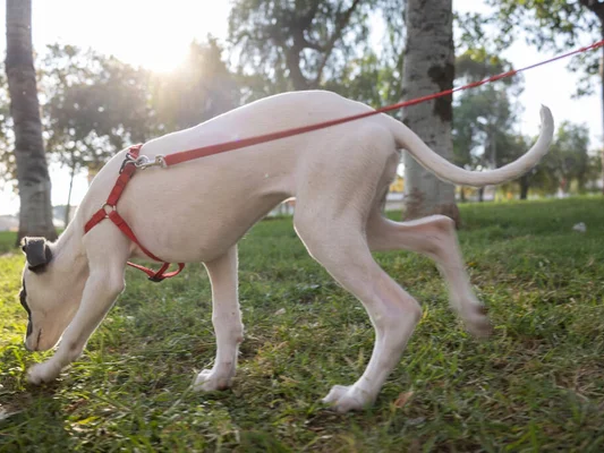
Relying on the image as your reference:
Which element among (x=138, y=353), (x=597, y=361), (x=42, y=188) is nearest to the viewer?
(x=597, y=361)

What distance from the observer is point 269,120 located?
93.5 inches

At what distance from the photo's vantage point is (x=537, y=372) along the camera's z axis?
2.34m

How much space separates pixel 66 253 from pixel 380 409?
1831 mm

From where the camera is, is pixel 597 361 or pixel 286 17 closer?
pixel 597 361

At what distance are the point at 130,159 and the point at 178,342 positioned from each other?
1344 mm

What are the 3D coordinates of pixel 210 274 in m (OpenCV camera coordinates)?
(-0.52, 0.27, 2.83)

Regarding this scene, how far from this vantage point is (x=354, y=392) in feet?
6.91

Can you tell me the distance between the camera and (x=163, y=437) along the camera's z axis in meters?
1.97

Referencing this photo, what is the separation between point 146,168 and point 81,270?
712mm

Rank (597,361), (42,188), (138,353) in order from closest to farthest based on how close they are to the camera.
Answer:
(597,361), (138,353), (42,188)

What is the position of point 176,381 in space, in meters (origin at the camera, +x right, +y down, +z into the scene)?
(-0.68, 0.84, 2.69)

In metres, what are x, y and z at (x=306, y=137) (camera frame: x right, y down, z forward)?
(0.02, -0.41, 2.30)

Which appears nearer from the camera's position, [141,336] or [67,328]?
[67,328]

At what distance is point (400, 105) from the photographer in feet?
7.77

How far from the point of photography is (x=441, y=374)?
7.84ft

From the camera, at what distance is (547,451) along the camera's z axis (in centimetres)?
162

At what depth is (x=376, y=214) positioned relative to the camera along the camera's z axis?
2.57 meters

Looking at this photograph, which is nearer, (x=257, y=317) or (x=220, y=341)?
(x=220, y=341)

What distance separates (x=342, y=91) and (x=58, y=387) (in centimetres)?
1757

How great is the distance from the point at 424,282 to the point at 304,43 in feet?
50.5

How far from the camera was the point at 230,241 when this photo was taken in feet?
8.19

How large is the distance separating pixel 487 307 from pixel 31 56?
9061 millimetres
